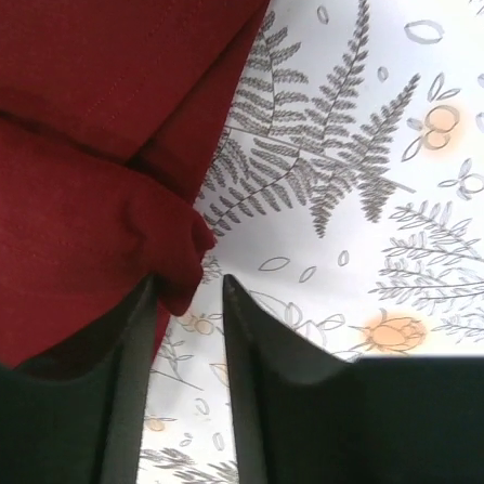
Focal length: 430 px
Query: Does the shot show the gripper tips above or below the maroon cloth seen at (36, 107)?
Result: below
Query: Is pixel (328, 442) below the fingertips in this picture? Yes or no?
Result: yes
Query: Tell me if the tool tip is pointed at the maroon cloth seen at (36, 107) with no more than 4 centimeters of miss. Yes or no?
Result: no
